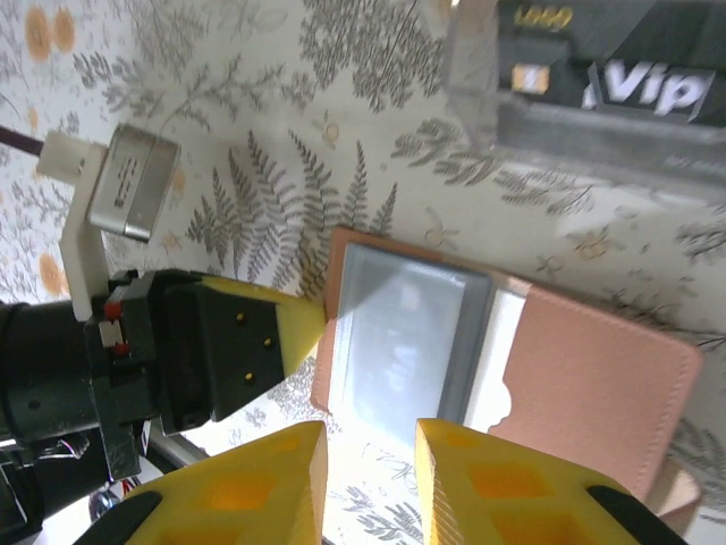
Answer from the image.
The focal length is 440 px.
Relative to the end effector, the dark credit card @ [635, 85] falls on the right.
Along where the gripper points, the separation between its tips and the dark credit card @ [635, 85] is 6.6 centimetres.
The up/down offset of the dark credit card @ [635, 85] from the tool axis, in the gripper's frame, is 6.7 centimetres up.
